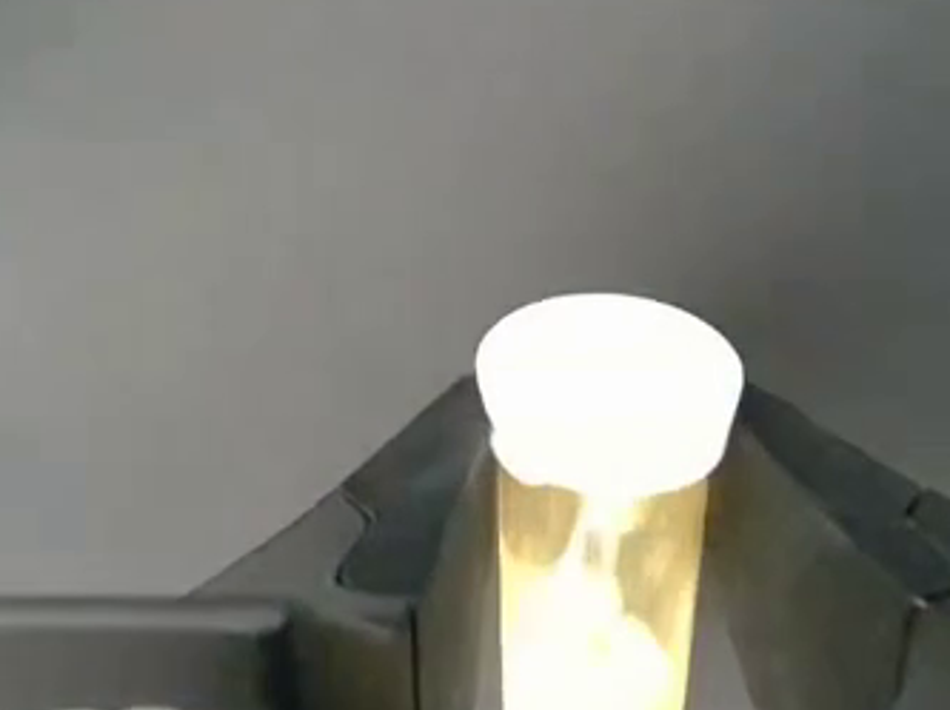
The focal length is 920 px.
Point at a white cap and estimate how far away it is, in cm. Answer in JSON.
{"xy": [606, 369], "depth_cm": 9.2}
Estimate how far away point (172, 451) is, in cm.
17.9
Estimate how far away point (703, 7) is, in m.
0.12
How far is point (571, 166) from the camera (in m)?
0.13
